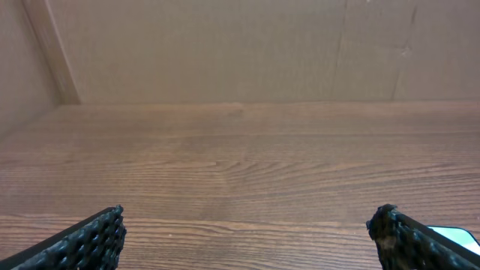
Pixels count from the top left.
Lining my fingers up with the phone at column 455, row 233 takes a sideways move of 23 cm to the right.
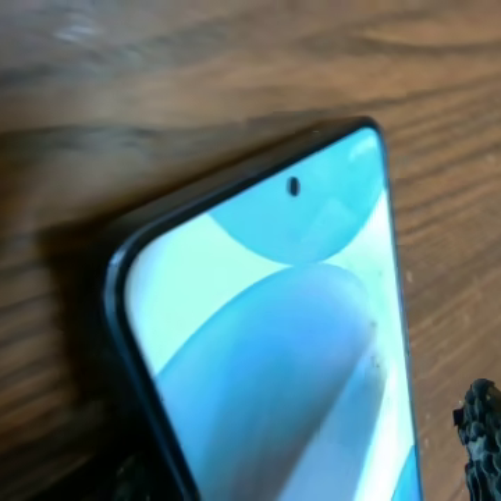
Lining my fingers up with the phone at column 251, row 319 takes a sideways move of 1 cm to the left.
